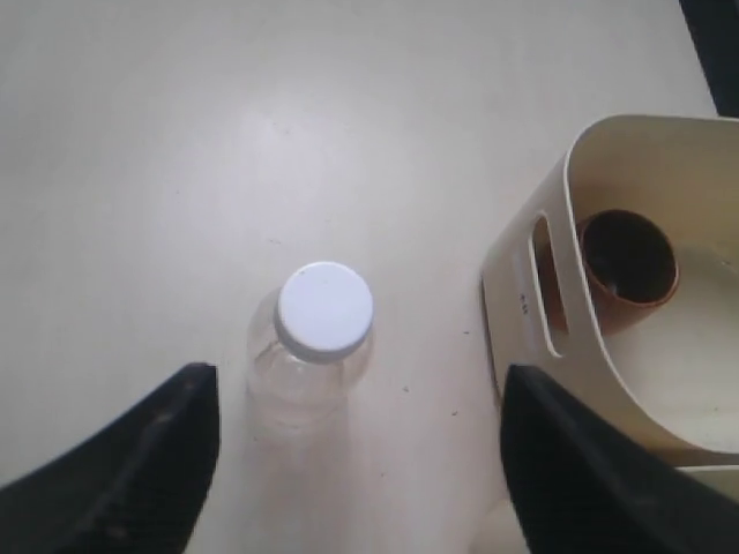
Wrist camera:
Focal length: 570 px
- farther-by the surface at (629, 79) vs the surface at (140, 423) (cm): 43
- camera depth of the surface at (189, 328) (cm): 36
- range the surface at (189, 328) to the surface at (629, 79) (cm): 44
